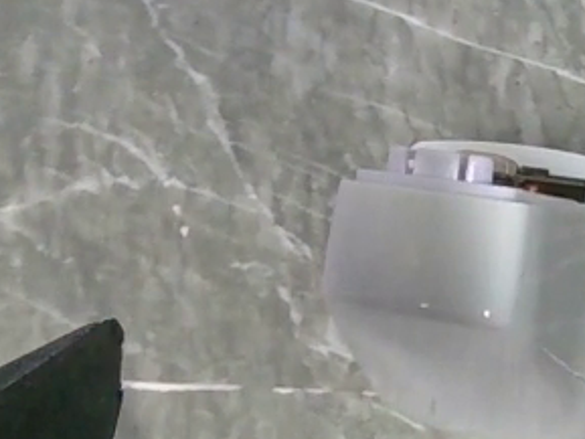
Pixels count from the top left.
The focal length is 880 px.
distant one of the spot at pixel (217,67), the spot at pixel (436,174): The spot at pixel (217,67)
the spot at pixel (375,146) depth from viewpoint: 377 mm
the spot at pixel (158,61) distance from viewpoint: 419 mm
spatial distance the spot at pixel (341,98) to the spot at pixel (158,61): 91 mm
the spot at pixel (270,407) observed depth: 377 mm
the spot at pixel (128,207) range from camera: 414 mm
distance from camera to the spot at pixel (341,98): 386 mm
